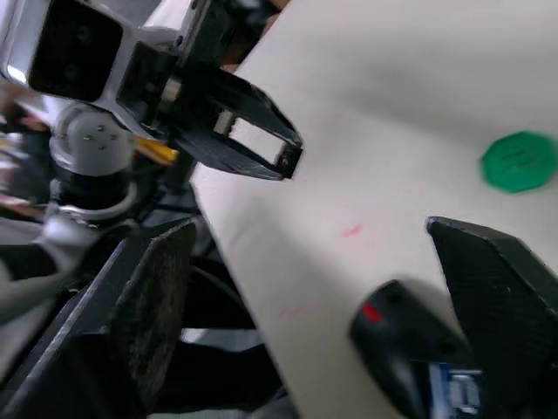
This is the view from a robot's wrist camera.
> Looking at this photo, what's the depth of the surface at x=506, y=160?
About 229 millimetres from the camera.
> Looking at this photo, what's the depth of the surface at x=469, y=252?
About 81 millimetres from the camera.
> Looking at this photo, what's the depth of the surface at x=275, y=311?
About 315 millimetres from the camera.
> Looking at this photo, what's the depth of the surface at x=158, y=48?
About 170 millimetres from the camera.
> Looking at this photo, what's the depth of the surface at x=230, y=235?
About 418 millimetres from the camera.
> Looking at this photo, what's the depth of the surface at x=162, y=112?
About 174 millimetres from the camera.
